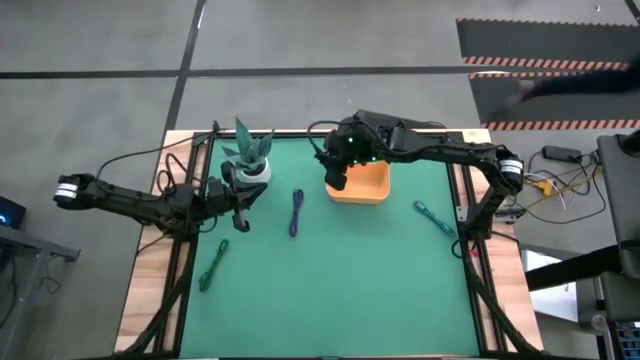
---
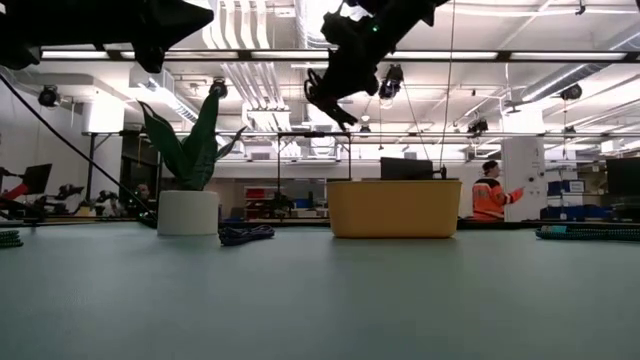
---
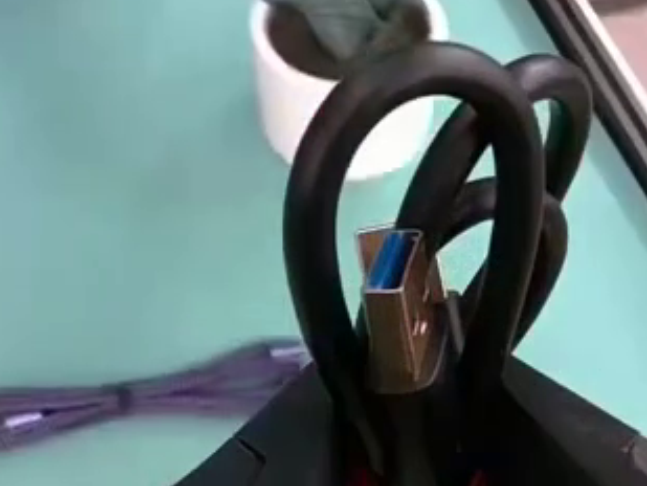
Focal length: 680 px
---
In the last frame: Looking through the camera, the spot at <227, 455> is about 7cm away.
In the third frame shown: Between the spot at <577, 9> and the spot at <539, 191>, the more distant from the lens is the spot at <577, 9>.
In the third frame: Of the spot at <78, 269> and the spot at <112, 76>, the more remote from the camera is the spot at <112, 76>.
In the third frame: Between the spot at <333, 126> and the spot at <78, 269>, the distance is 30cm.
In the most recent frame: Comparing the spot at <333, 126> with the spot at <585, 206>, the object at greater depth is the spot at <585, 206>.
